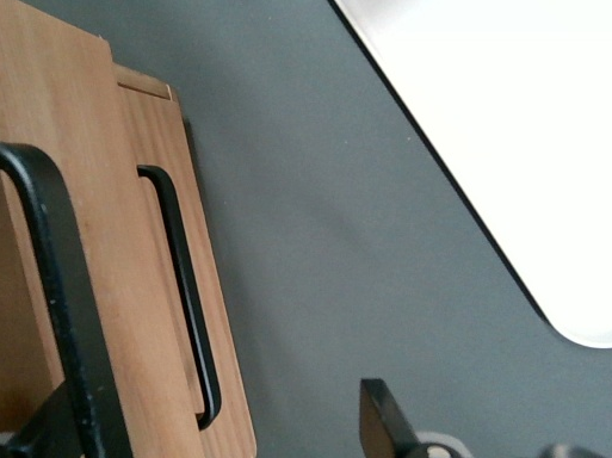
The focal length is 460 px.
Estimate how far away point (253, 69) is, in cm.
38.0
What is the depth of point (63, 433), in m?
0.122
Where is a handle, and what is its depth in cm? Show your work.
Location: (160, 178)
Edges: (153, 166), (213, 418)
Apparent span = sqrt((213 - 153)**2 + (418 - 166)**2) = 259 px
Physical span ~ 15.8 cm
Depth = focal length * physical span / apparent span = 460 * 15.8 / 259 = 28.1 cm
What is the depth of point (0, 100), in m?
0.173
